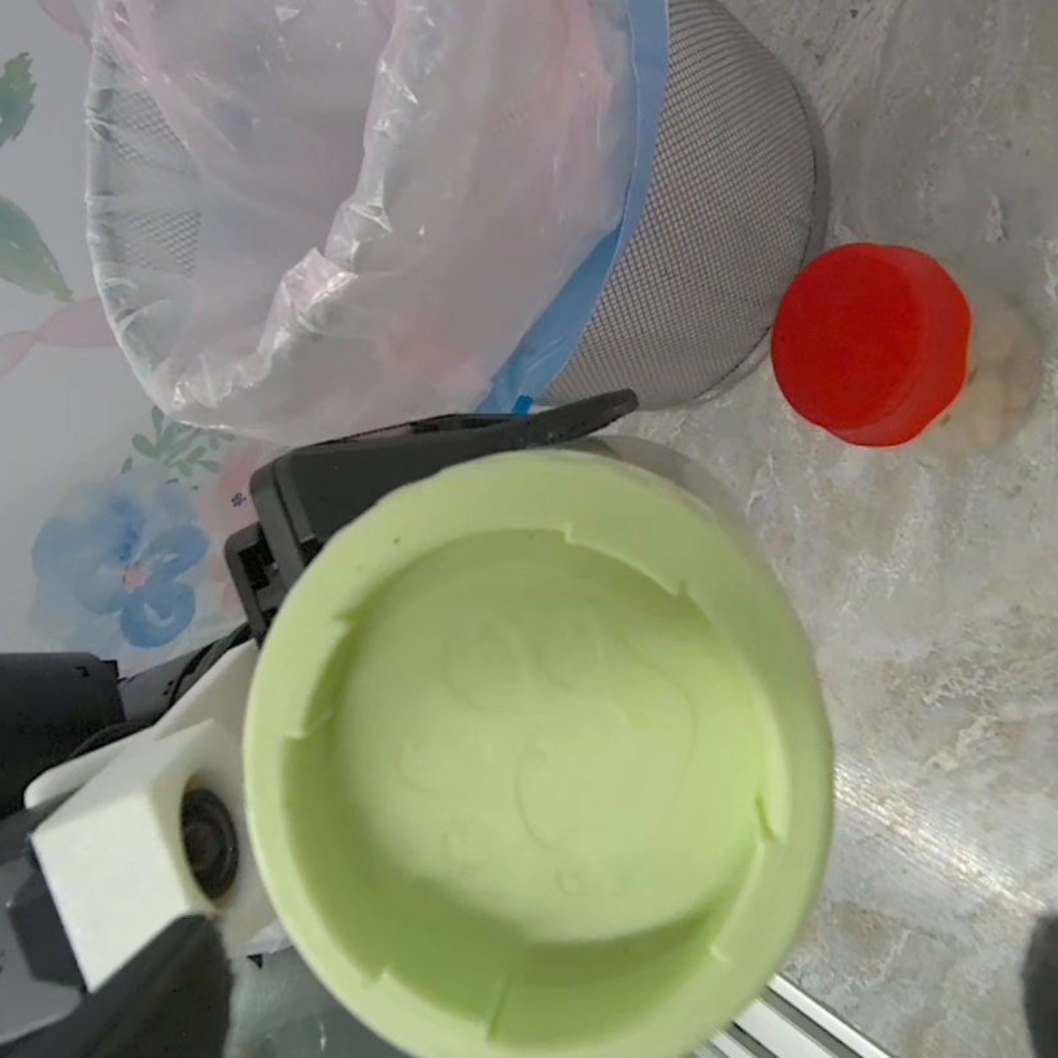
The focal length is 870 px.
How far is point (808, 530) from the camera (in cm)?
47.5
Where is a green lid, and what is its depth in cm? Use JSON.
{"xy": [540, 731], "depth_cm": 11.7}
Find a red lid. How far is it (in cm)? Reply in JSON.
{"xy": [869, 342], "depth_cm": 31.8}
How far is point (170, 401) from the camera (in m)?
0.329
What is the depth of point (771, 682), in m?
0.105
